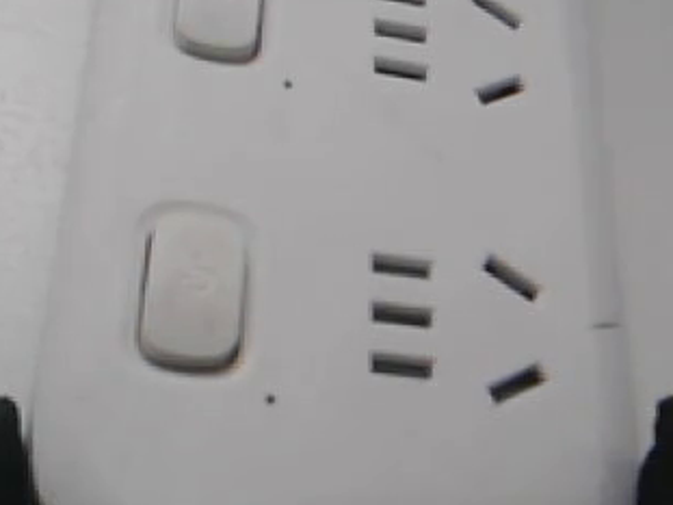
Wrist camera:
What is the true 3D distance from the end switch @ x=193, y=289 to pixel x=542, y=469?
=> 4.5 cm
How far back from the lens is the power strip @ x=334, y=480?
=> 11.7 cm
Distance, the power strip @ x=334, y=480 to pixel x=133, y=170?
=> 4.4 cm
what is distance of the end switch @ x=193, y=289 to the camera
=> 12.3 cm
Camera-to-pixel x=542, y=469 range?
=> 12.2 cm
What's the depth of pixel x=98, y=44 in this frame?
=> 13.8 cm
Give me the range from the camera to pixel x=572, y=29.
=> 15.3 cm
